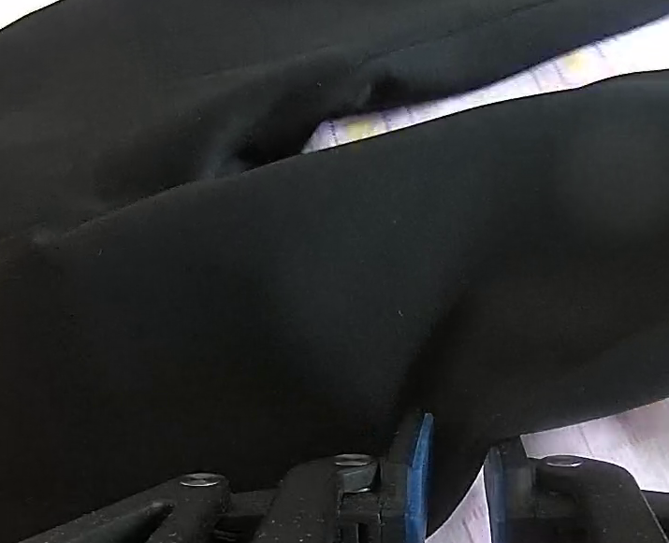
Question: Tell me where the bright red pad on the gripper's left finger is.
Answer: The pad on the gripper's left finger is blue, not red, and it is near the bottom of the photo, just right of centre.

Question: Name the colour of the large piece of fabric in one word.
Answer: Black

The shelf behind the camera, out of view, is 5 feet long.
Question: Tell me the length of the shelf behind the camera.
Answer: The shelf behind the camera is 5 feet long.

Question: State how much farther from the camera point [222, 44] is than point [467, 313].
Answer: about 12.8 centimeters

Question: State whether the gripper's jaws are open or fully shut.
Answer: The gripper's jaws are open, with a gap between them.

